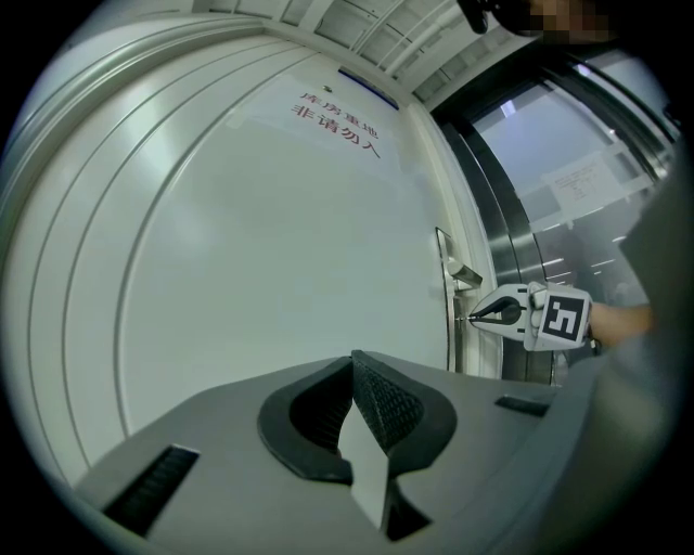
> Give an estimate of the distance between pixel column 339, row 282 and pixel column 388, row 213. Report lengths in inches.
6.0
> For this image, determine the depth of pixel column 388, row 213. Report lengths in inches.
9.9
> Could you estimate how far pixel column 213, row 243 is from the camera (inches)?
4.5
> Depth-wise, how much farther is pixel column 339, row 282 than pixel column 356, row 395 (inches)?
3.1
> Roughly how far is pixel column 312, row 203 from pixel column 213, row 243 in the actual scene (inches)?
4.4
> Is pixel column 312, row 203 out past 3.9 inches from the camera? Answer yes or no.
yes
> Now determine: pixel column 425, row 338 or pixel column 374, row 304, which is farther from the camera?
pixel column 425, row 338
